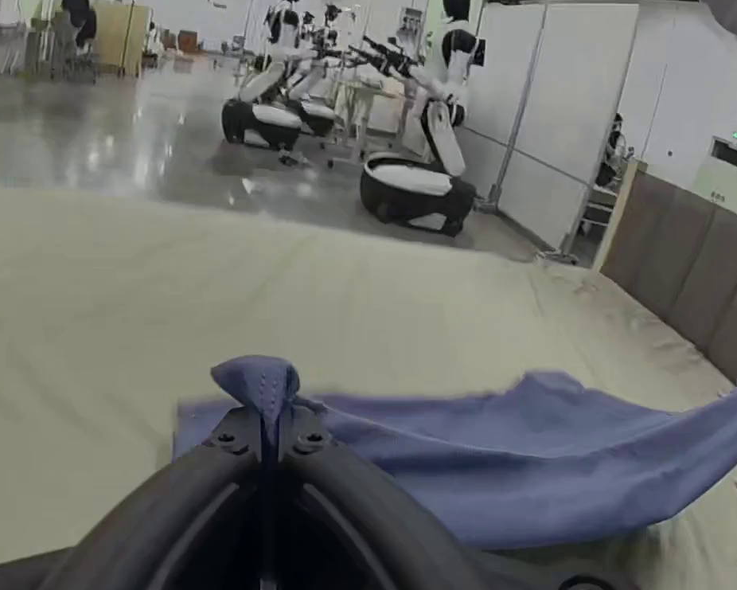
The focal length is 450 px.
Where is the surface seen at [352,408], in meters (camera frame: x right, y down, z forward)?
(-0.015, 0.135, 0.536)

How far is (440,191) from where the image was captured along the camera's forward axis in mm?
2676

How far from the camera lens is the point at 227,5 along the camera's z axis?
642.4 centimetres

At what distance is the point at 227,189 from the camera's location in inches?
103.31

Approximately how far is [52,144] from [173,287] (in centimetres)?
293.2

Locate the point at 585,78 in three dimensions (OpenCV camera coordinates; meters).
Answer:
(1.583, -1.403, 2.720)

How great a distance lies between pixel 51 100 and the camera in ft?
12.31

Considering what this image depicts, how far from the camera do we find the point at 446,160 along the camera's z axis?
9.127 feet

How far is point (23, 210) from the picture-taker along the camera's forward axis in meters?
0.69

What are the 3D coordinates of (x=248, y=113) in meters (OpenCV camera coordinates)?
(-0.993, -1.542, 3.528)

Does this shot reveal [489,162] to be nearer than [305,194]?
No

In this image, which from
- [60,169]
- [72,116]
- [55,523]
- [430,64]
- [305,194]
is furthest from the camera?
[72,116]

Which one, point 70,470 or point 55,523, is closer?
point 55,523

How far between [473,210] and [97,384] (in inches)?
140.91

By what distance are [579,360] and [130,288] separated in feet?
2.62

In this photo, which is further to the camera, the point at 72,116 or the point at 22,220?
the point at 72,116

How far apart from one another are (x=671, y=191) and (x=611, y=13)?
6.981 feet

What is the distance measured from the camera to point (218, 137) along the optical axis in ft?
12.79

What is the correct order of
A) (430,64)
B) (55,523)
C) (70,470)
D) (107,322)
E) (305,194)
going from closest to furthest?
(55,523), (70,470), (107,322), (430,64), (305,194)

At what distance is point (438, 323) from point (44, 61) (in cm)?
756.9

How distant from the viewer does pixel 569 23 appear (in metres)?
2.80

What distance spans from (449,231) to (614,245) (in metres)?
1.58

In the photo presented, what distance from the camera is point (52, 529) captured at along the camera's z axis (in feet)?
0.90
